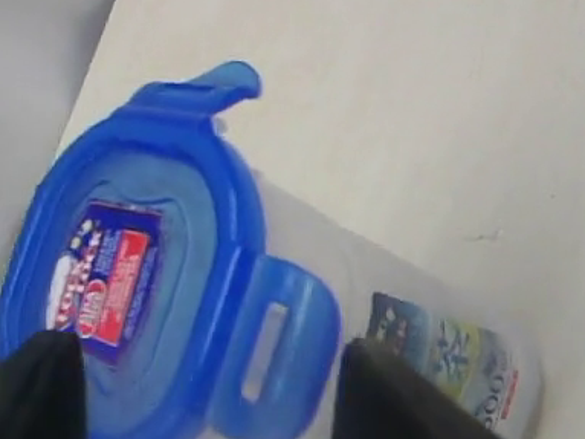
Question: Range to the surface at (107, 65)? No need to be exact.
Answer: 22 in

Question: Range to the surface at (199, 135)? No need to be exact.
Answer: 6 in

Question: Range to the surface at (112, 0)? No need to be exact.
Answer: 21 in

